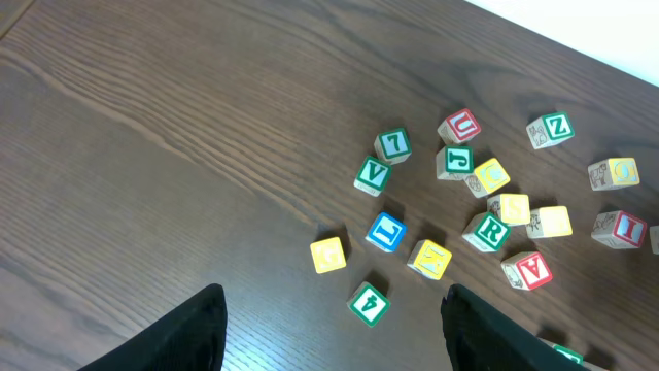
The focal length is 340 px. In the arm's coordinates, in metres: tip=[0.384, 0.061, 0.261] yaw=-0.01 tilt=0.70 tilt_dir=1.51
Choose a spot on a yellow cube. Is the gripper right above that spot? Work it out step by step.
Yellow cube: at (327, 257)
Where the gripper would land: (319, 278)
Error right in the picture ≈ 0.008 m
Error up in the picture ≈ 0.021 m
Picture right, in the arm's axes = (cos(yaw), sin(yaw)) = (cos(-0.01), sin(-0.01)) = (1.000, -0.010)
Picture up, in the arm's axes = (-sin(yaw), cos(yaw)) = (0.010, 1.000)
Move = error right × picture right + error up × picture up = 0.008 × (1.000, -0.010) + 0.021 × (0.010, 1.000) = (0.008, 0.021) m
New position = tip + move = (0.384, 0.061) + (0.008, 0.021) = (0.392, 0.082) m
Length of the move = √(0.008² + 0.021²) = 0.022 m
Lined up (within 0.02 m)? 0.022 ≥ 0.02, so no
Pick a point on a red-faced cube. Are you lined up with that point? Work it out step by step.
Red-faced cube: at (458, 129)
Where the gripper would land: (319, 278)
Error right in the picture ≈ 0.147 m
Error up in the picture ≈ 0.157 m
Picture right, in the arm's axes = (cos(yaw), sin(yaw)) = (cos(-0.01), sin(-0.01)) = (1.000, -0.010)
Picture up, in the arm's axes = (-sin(yaw), cos(yaw)) = (0.010, 1.000)
Move = error right × picture right + error up × picture up = 0.147 × (1.000, -0.010) + 0.157 × (0.010, 1.000) = (0.149, 0.156) m
New position = tip + move = (0.384, 0.061) + (0.149, 0.156) = (0.533, 0.217) m
Length of the move = √(0.149² + 0.156²) = 0.216 m
Lined up (within 0.02 m)? 0.216 ≥ 0.02, so no
